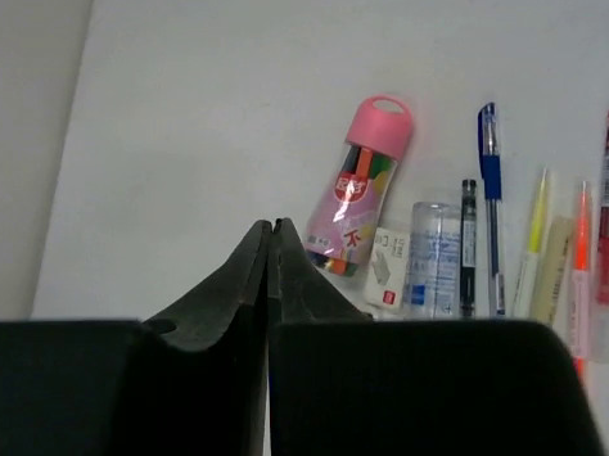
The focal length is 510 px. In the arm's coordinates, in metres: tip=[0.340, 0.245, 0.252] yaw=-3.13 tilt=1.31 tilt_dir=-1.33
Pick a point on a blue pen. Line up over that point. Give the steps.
Blue pen: at (488, 141)
Where the gripper would land: (519, 290)
Gap right in the image: about -0.001 m
Gap up in the image: about 0.094 m
Image right, in the arm's axes = (cos(yaw), sin(yaw)) = (cos(-3.13), sin(-3.13)) = (-1.000, -0.012)
Image up, in the arm's axes = (-sin(yaw), cos(yaw)) = (0.012, -1.000)
Move = gap right * image right + gap up * image up = -0.001 * (-1.000, -0.012) + 0.094 * (0.012, -1.000) = (0.002, -0.094) m
Goal = tip + move = (0.340, 0.245) + (0.002, -0.094) = (0.342, 0.151) m
Length of the move = sqrt(0.002^2 + (-0.094)^2) = 0.094 m
Lined up to begin with (within 0.02 m)? 0.094 >= 0.02, so no
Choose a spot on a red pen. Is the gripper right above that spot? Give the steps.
Red pen: at (605, 317)
Where the gripper would land: (519, 290)
Gap right in the image: about 0.043 m
Gap up in the image: about -0.018 m
Image right, in the arm's axes = (cos(yaw), sin(yaw)) = (cos(-3.13), sin(-3.13)) = (-1.000, -0.012)
Image up, in the arm's axes = (-sin(yaw), cos(yaw)) = (0.012, -1.000)
Move = gap right * image right + gap up * image up = 0.043 * (-1.000, -0.012) + (-0.018) * (0.012, -1.000) = (-0.043, 0.017) m
Goal = tip + move = (0.340, 0.245) + (-0.043, 0.017) = (0.297, 0.262) m
Length of the move = sqrt((-0.043)^2 + 0.017^2) = 0.046 m
Lined up (within 0.02 m)? 0.046 >= 0.02, so no
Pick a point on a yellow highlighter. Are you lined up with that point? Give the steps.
Yellow highlighter: at (523, 301)
Where the gripper would land: (519, 290)
Gap right in the image: about 0.002 m
Gap up in the image: about -0.007 m
Image right, in the arm's axes = (cos(yaw), sin(yaw)) = (cos(-3.13), sin(-3.13)) = (-1.000, -0.012)
Image up, in the arm's axes = (-sin(yaw), cos(yaw)) = (0.012, -1.000)
Move = gap right * image right + gap up * image up = 0.002 * (-1.000, -0.012) + (-0.007) * (0.012, -1.000) = (-0.002, 0.007) m
Goal = tip + move = (0.340, 0.245) + (-0.002, 0.007) = (0.338, 0.252) m
Length of the move = sqrt((-0.002)^2 + 0.007^2) = 0.007 m
Lined up (within 0.02 m)? 0.007 < 0.02, so yes
